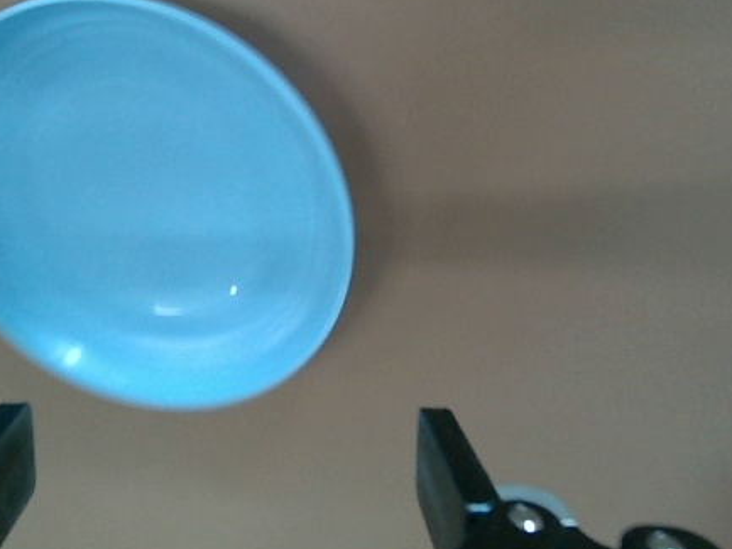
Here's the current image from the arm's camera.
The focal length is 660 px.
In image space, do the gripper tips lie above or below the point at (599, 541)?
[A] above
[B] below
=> A
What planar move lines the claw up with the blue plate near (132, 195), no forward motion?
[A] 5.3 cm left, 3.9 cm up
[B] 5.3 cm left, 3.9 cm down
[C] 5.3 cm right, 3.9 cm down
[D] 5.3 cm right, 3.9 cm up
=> A
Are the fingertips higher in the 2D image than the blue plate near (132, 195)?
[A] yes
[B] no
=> B
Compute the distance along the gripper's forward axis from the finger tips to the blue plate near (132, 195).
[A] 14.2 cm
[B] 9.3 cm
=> A
